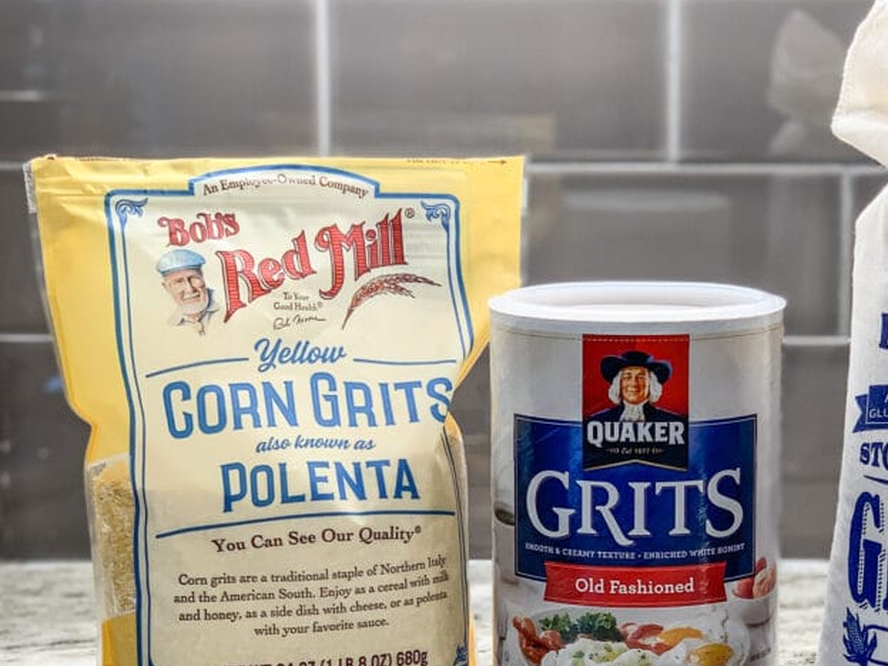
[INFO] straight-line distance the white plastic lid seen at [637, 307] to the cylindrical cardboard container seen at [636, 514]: 9.5 cm
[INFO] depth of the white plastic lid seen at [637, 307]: 97.9 cm
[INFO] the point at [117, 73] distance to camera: 118.4 cm
